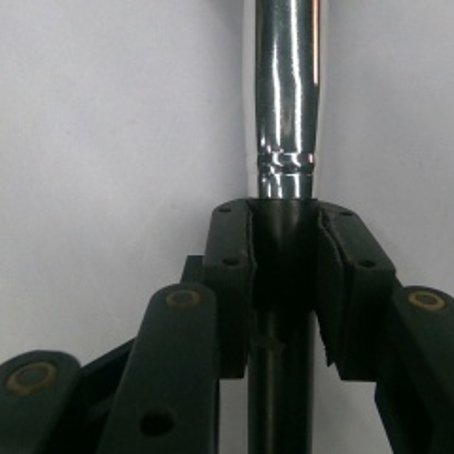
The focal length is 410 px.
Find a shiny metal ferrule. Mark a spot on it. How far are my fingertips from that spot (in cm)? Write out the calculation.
Where the fingertips would meet: at (281, 250), depth ≈ 11.2 cm
Shiny metal ferrule: at (284, 38), depth ≈ 8.0 cm
Forward = object depth - fingertip depth = 8.0 - 11.2 = -3.2 cm
Right of the fingertips ≈ -0.2 cm
Down from the fingertips ≈ -4.3 cm
Distance = sqrt(forward^2 + right^2 + down^2) = sqrt((-3.2)^2 + (-0.2)^2 + (-4.3)^2) = 5.4 cm
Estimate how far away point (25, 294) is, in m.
0.107
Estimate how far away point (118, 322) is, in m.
0.109
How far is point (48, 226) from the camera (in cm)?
10.7
